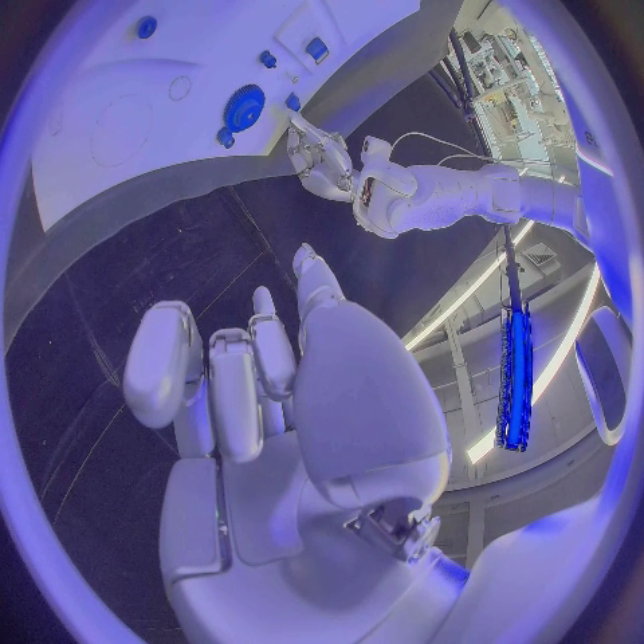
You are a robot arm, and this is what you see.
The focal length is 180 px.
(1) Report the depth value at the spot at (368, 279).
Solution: 1137 mm.
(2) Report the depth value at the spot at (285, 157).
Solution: 408 mm.
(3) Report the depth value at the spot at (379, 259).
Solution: 1079 mm.
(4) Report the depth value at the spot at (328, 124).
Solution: 385 mm.
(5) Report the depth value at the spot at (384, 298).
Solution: 1208 mm.
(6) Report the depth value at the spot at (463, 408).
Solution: 1700 mm.
